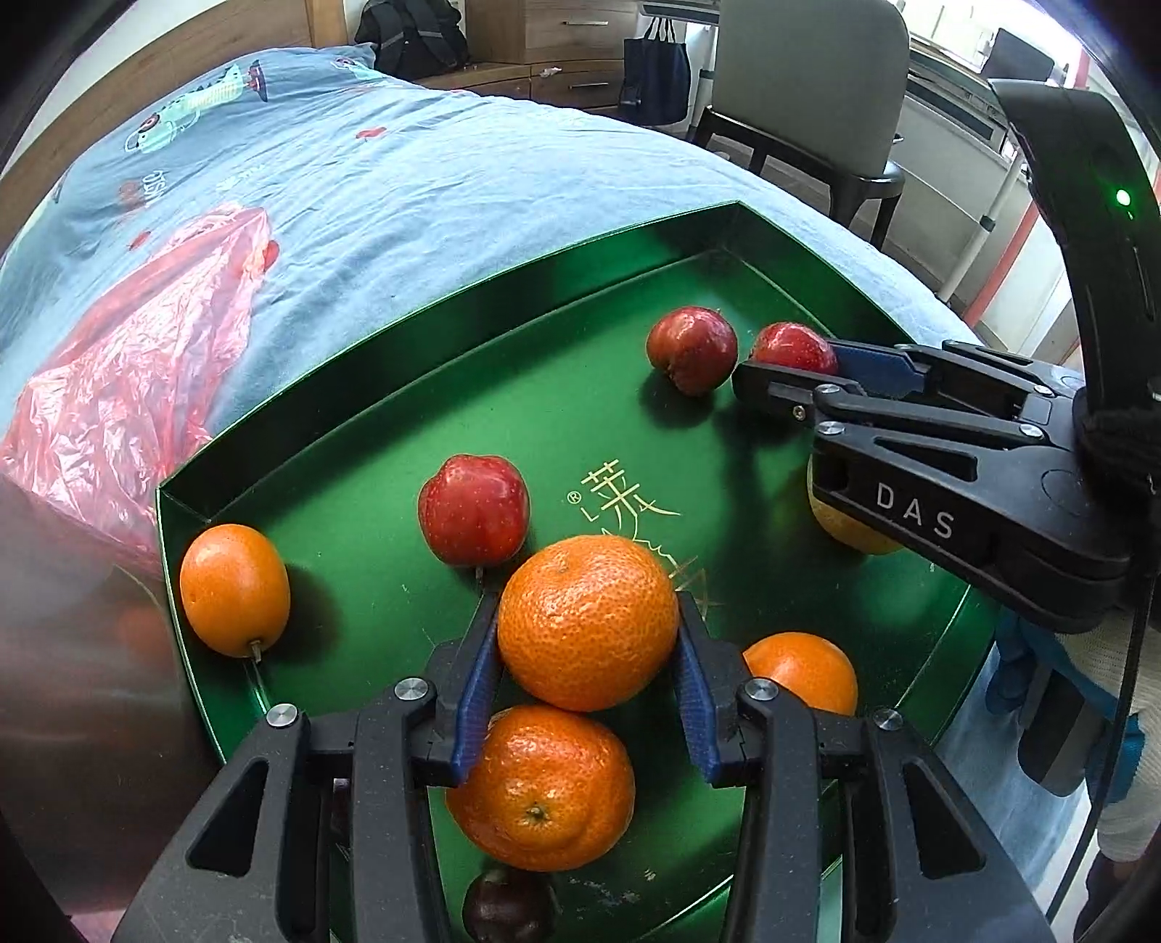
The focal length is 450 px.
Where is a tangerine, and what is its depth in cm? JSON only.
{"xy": [586, 623], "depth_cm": 8.9}
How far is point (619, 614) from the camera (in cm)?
9.1
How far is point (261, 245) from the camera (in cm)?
22.4
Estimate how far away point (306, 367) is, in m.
0.17
